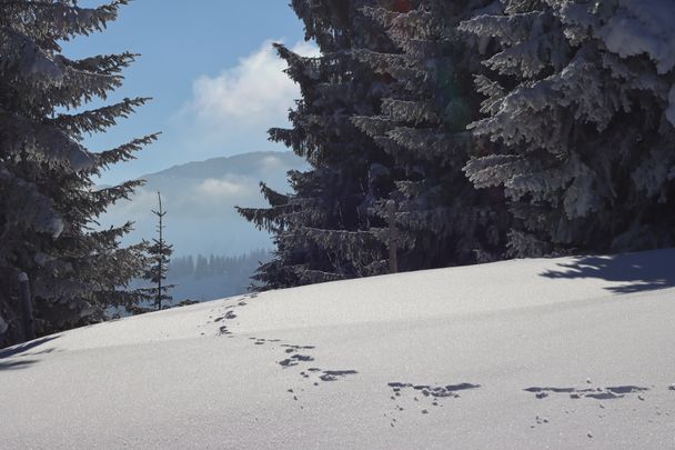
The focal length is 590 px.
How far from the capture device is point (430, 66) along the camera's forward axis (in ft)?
42.6

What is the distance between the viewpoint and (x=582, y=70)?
868cm

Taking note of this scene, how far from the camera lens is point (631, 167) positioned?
383 inches

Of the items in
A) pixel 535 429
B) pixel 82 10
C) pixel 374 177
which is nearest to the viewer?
pixel 535 429

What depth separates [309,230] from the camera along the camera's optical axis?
621 inches

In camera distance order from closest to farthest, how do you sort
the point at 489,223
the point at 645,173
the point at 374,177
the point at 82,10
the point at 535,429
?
the point at 535,429 → the point at 645,173 → the point at 82,10 → the point at 489,223 → the point at 374,177

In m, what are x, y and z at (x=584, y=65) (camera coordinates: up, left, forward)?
(2.36, -3.64, 8.70)

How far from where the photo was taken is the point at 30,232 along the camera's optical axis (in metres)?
12.3

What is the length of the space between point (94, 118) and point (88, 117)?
139 mm

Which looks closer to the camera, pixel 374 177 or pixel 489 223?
pixel 489 223

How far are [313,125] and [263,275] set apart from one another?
5.26m

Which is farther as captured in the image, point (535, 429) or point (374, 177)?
point (374, 177)

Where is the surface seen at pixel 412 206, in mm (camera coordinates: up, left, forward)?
(426, -1690, 13289)

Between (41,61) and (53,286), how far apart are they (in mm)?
4433

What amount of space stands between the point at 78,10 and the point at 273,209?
30.8 ft

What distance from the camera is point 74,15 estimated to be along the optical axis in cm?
1112

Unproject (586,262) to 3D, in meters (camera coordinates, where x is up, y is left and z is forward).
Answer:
(-0.51, -3.39, 8.02)

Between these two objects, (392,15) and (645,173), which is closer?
(645,173)

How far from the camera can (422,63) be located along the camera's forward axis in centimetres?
1330

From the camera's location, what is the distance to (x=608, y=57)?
8.77 meters

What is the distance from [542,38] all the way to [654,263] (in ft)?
13.2

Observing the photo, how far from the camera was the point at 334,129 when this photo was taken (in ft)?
57.4

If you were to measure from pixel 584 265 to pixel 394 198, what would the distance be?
25.4 feet
